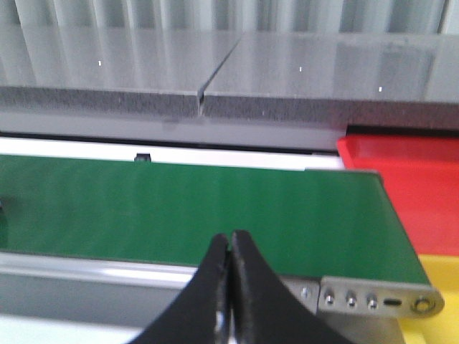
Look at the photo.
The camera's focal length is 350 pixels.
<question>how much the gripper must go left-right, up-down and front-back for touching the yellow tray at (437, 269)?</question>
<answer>18.3 cm to the right, 12.8 cm down, 16.7 cm forward.</answer>
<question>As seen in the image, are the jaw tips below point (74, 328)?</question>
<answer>No.</answer>
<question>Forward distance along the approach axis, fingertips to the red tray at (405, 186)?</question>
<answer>33.8 cm.</answer>
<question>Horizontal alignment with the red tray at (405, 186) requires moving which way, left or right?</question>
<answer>Right.</answer>
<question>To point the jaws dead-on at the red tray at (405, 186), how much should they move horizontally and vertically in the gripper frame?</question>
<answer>23.3 cm to the right, 12.4 cm down.</answer>
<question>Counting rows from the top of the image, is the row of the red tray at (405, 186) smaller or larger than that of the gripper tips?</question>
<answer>Smaller.</answer>
